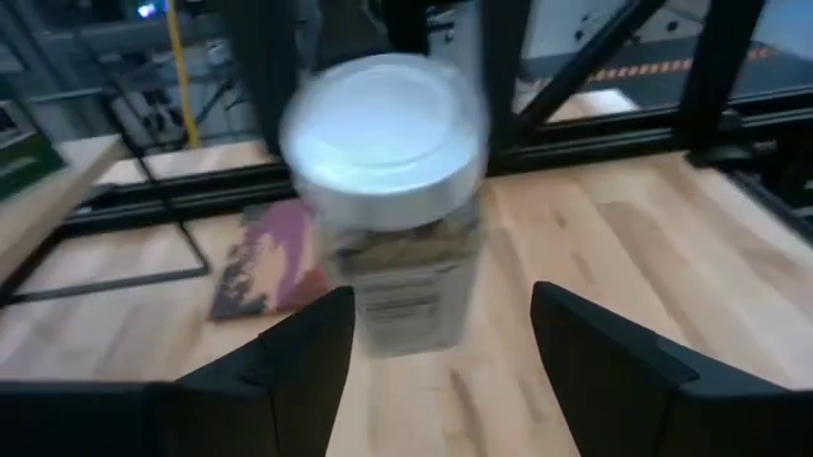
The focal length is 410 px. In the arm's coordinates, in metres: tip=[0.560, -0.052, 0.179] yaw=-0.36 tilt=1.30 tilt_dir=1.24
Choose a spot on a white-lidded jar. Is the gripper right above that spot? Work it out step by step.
White-lidded jar: pixel (385, 125)
Spot straight below the gripper: (448, 304)
Offset right in the picture ~ -0.008 m
Offset up in the picture ~ 0.002 m
Picture right, in the arm's axes = (cos(yaw), sin(yaw)) = (cos(-0.36), sin(-0.36)) = (0.936, -0.352)
Picture up, in the arm's axes = (-sin(yaw), cos(yaw)) = (0.352, 0.936)
Move = offset right * picture right + offset up * picture up = -0.008 * (0.936, -0.352) + 0.002 * (0.352, 0.936) = (-0.007, 0.005) m
Goal = tip + move = (0.560, -0.052) + (-0.007, 0.005) = (0.553, -0.047) m
Distance to move = sqrt((-0.007)**2 + 0.005**2) = 0.009 m
Lined up (within 0.02 m)? 0.009 < 0.02, so yes
